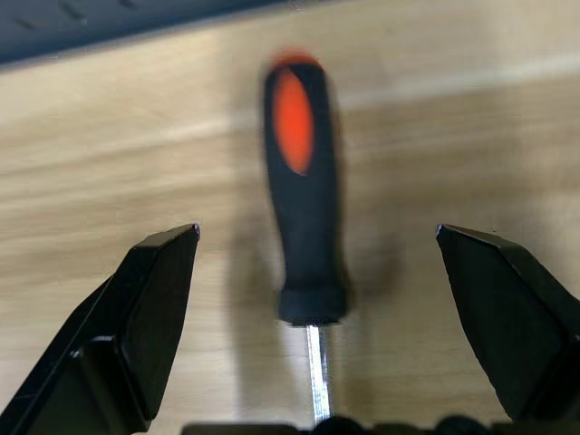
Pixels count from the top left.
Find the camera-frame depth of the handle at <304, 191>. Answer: 12.1 cm.
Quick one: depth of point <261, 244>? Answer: 12.8 cm.
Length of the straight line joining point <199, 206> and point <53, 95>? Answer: 10.1 cm.
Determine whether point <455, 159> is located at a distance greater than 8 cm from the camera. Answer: Yep.
